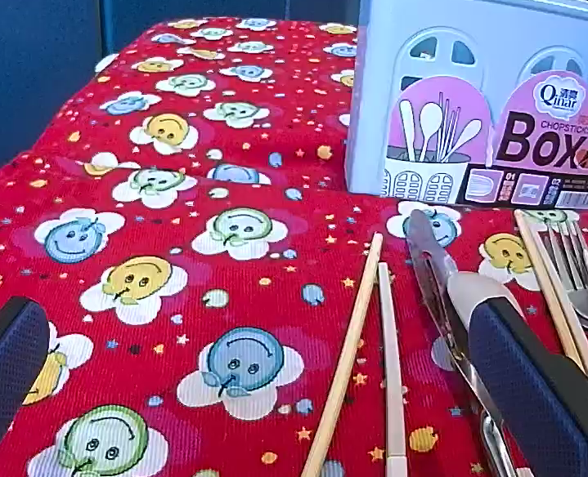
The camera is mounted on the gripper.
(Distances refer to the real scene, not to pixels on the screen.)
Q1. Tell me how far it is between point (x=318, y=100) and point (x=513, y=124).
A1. My estimate is 0.155 m.

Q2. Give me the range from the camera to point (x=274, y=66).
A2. Roughly 0.396 m.

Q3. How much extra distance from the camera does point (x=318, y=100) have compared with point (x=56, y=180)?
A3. By about 0.101 m.

